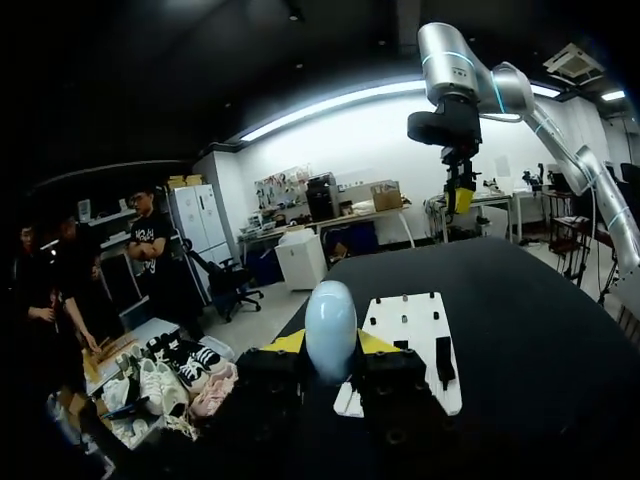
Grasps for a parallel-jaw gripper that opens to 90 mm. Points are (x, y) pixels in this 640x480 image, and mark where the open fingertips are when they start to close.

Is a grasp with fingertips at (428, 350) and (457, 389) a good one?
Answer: Yes

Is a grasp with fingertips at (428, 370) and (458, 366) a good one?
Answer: Yes

